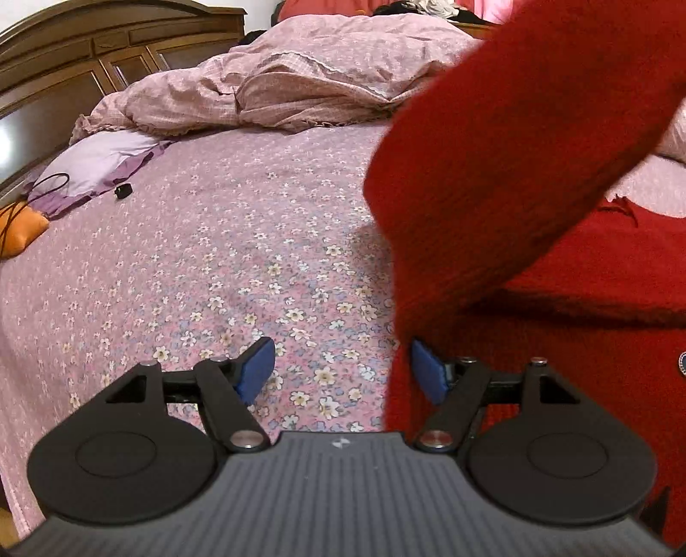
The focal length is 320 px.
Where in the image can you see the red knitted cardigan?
(506, 142)

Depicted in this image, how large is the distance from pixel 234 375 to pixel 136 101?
0.85 metres

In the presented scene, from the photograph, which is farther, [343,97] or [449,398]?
[343,97]

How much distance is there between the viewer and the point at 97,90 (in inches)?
28.74

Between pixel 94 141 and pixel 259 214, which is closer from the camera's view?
pixel 259 214

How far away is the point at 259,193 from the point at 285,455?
336mm

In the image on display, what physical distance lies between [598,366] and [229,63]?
0.90 metres

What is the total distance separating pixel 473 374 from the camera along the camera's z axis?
89 millimetres

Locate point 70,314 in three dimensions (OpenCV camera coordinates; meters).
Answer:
(-0.252, 0.043, 0.214)

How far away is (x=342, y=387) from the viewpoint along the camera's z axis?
0.528 feet

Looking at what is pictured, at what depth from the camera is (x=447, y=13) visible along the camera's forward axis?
1.67m

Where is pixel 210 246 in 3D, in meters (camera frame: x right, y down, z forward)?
(-0.121, -0.021, 0.276)

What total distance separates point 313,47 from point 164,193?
40.7 cm

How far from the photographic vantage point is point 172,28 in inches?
41.05

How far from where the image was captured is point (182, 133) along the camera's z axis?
0.64 meters

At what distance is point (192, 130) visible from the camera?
0.69m

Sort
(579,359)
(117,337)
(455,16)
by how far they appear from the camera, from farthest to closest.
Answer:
1. (455,16)
2. (117,337)
3. (579,359)

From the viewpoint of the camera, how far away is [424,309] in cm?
14.1
